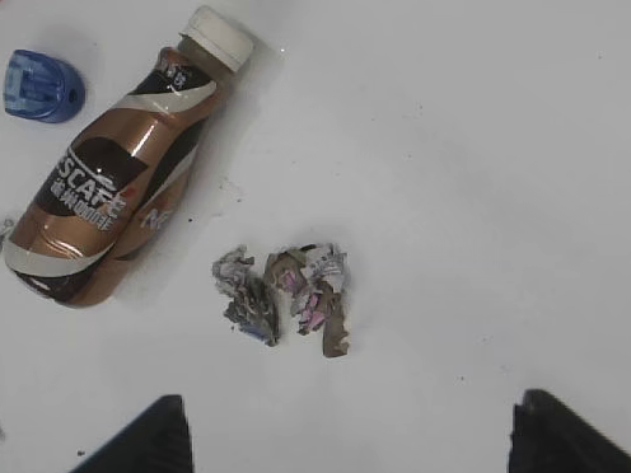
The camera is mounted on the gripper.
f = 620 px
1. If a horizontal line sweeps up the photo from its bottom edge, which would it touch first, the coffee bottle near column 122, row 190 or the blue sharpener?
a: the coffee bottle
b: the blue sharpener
a
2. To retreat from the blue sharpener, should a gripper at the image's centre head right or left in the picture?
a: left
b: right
b
